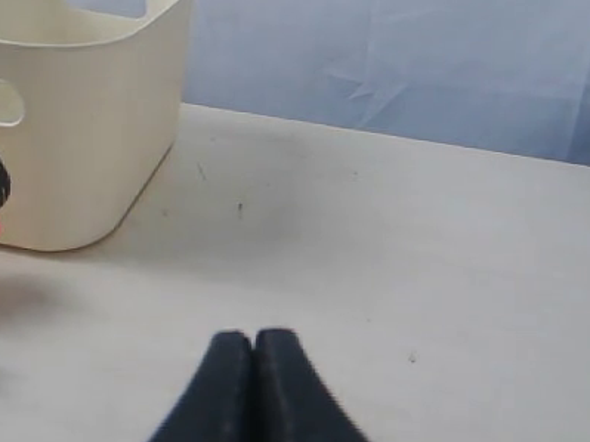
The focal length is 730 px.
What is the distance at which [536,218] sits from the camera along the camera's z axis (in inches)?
22.99

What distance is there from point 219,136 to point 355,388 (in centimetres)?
31.9

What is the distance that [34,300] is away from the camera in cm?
42.2

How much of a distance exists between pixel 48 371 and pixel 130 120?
6.53 inches

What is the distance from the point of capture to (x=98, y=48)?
39.3cm

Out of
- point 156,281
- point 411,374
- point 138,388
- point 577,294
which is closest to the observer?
point 138,388

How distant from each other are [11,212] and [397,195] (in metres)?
0.298

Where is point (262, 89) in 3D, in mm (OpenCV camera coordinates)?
(-37, -151, 826)

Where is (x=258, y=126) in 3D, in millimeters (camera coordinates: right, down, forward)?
(-35, -89, 679)

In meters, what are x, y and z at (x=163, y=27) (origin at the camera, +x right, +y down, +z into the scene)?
(-0.088, -0.130, 0.481)

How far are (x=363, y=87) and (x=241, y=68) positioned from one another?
138 mm

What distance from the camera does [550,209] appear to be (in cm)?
60.2

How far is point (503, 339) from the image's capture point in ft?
1.467

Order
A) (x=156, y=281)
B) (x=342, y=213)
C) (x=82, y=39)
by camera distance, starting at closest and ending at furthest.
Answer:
(x=156, y=281) < (x=342, y=213) < (x=82, y=39)

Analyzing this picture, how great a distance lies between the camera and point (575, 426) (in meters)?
0.393

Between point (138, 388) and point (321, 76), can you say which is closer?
point (138, 388)

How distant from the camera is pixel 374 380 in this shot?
0.403 meters

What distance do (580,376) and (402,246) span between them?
5.75 inches

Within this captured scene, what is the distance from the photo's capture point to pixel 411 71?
788 mm

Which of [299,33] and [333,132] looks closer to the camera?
[333,132]

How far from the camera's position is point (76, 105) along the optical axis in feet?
1.330

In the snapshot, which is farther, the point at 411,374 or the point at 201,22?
the point at 201,22

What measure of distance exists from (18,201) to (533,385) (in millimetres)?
316
